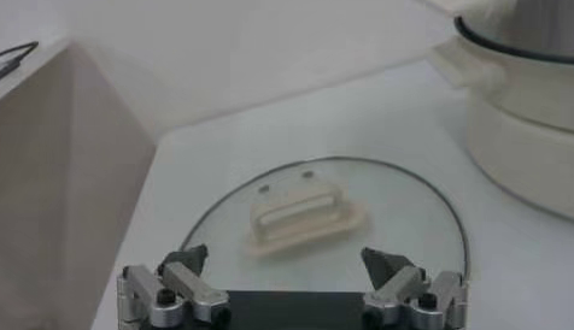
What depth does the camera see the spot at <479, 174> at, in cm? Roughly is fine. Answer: 41 cm
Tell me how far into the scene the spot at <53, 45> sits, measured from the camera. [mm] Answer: 556 mm
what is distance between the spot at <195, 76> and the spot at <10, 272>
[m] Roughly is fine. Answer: 0.65 m
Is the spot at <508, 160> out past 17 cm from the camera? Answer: yep
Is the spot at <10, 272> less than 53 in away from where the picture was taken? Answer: yep
